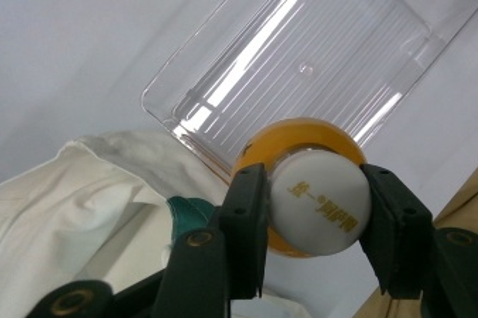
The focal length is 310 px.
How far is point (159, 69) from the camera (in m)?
0.298
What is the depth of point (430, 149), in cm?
33.6
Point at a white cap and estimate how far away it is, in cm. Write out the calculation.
Location: (318, 184)
Edges: (320, 150), (320, 255)
Span in pixels = 255 - 150 = 105 px
Actual span ≈ 3.2 cm
Depth = focal length · actual span / span in pixels = 310 · 3.2 / 105 = 9.4 cm
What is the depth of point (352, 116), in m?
0.322
